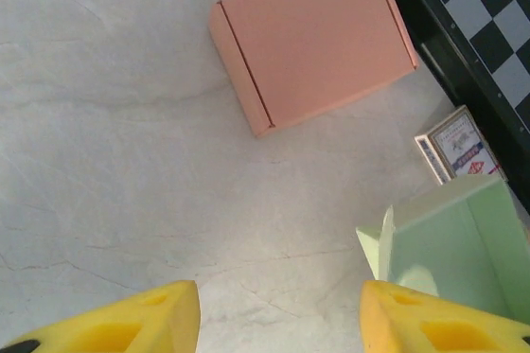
Measured against the closed pink box at (310, 40), the small card pack falls to the right in the image.
For the closed pink box at (310, 40) to get to the black checkerboard at (509, 55), it must be dragged across the image to the right.
